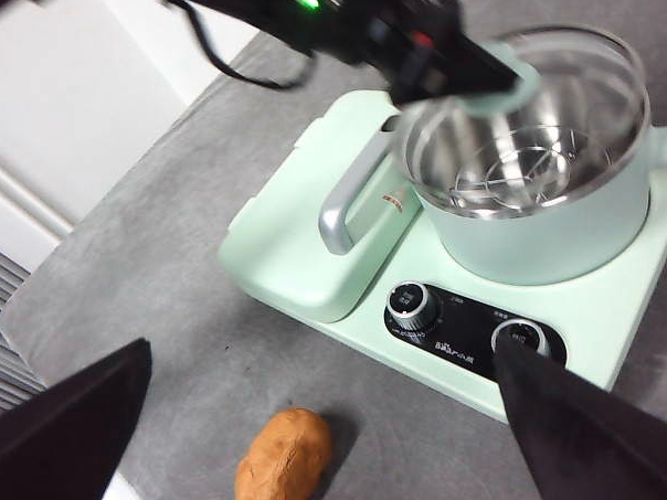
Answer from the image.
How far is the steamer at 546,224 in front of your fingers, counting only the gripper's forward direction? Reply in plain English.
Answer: The steamer at 546,224 lies ahead of the gripper tips, along the gripper axis, by 18cm.
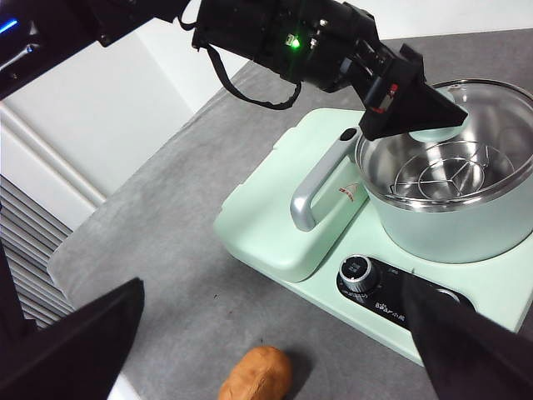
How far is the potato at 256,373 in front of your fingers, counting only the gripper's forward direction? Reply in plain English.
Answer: The potato at 256,373 lies ahead of the gripper tips, along the gripper axis, by 18cm.
